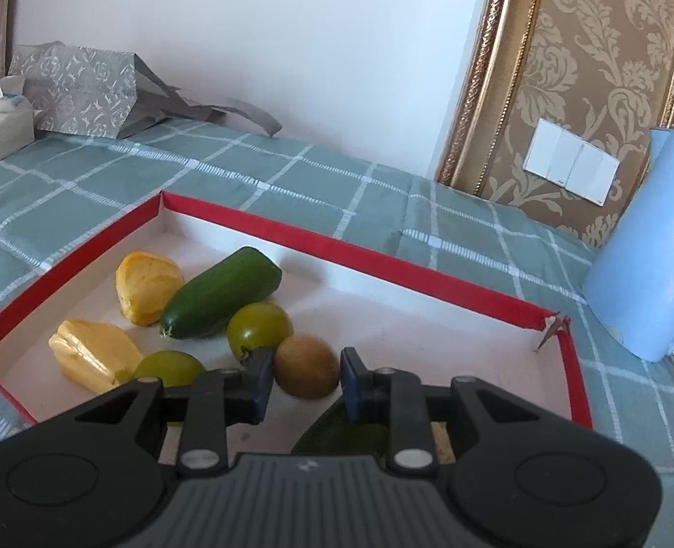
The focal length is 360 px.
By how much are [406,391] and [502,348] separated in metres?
0.186

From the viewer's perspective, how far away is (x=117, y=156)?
360mm

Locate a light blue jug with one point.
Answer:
[650,260]

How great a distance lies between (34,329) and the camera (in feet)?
0.494

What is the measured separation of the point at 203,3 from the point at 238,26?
9.7 cm

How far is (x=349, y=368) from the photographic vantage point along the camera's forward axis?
0.115 meters

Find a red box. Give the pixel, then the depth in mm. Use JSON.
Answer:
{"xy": [413, 276], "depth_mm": 245}

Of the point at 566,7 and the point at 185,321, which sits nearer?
the point at 185,321

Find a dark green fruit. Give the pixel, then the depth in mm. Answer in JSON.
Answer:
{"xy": [343, 433], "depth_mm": 129}

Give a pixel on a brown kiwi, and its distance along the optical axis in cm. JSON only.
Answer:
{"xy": [307, 366], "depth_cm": 13.1}

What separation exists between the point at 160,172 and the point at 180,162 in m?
0.033

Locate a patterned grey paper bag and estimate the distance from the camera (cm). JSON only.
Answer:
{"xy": [84, 89], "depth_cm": 35.9}

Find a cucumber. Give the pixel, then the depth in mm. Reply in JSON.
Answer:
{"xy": [221, 292], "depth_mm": 186}

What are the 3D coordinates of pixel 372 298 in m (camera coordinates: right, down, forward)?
(0.025, 0.017, 0.251)

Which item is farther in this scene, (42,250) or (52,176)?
(52,176)

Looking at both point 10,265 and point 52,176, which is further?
point 52,176

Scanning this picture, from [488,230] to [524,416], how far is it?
386mm

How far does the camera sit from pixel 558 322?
0.753 ft

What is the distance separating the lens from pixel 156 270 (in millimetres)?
193

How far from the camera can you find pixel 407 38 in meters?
0.526

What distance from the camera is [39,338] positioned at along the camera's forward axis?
15.5cm

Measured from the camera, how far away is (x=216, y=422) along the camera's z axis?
6.8cm

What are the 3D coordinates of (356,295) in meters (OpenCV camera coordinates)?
(0.013, 0.014, 0.252)
